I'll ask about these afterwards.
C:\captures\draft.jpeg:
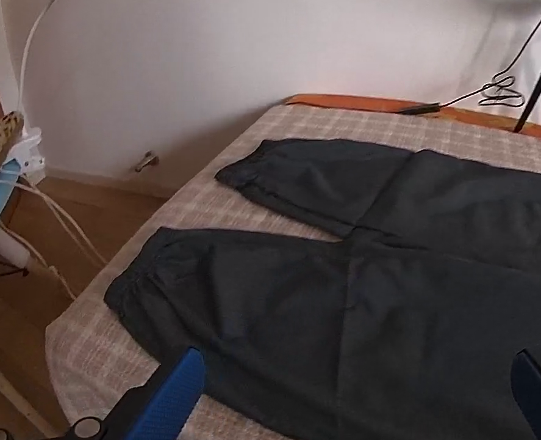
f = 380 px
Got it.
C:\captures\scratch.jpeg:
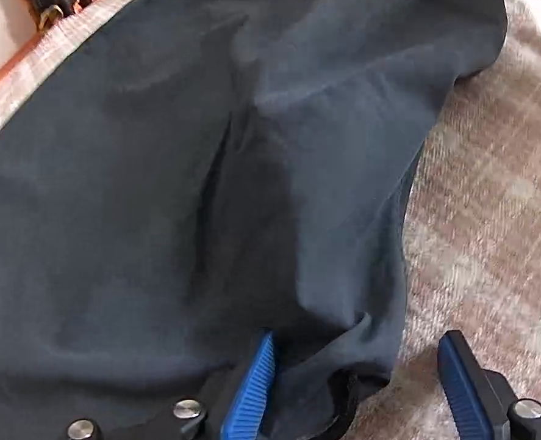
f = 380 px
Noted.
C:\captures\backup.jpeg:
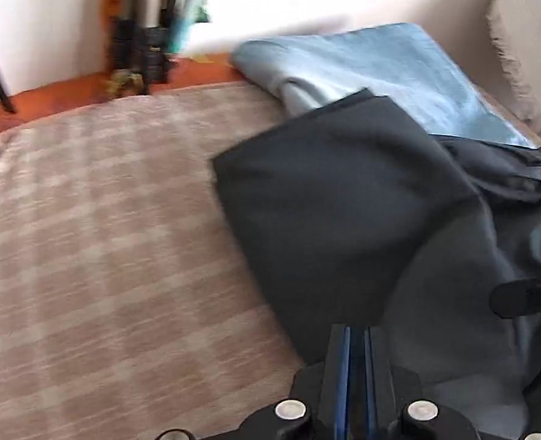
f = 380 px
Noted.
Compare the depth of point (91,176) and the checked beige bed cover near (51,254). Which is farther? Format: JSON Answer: {"answer": "point (91,176)"}
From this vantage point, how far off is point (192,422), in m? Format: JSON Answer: {"answer_m": 0.164}
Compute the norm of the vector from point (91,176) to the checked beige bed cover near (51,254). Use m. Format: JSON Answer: {"answer_m": 0.072}
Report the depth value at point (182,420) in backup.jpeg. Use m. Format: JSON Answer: {"answer_m": 0.164}
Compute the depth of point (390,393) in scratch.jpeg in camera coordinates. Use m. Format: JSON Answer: {"answer_m": 0.107}
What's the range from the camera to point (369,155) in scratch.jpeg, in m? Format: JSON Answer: {"answer_m": 0.128}
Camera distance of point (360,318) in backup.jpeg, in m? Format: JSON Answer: {"answer_m": 0.187}
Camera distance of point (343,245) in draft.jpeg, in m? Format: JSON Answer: {"answer_m": 0.327}
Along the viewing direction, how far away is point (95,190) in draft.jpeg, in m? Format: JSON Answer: {"answer_m": 1.241}
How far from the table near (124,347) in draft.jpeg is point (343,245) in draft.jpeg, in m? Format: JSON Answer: {"answer_m": 0.212}
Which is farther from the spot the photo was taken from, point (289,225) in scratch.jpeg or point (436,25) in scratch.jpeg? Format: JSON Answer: {"answer": "point (436,25) in scratch.jpeg"}
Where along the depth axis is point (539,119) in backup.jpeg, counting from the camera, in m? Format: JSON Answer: {"answer_m": 0.483}
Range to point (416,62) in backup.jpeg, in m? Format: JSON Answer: {"answer_m": 0.369}
